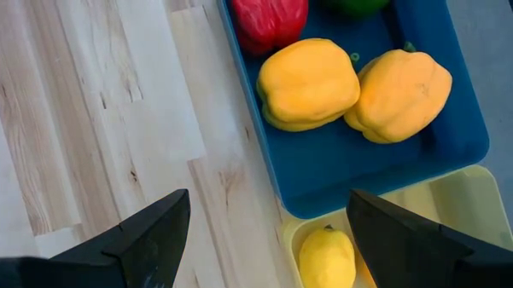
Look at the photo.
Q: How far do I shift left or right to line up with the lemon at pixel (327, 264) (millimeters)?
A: right 60 millimeters
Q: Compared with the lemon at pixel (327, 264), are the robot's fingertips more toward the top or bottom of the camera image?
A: top
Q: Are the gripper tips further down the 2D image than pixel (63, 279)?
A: no
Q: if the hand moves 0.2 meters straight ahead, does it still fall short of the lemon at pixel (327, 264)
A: no
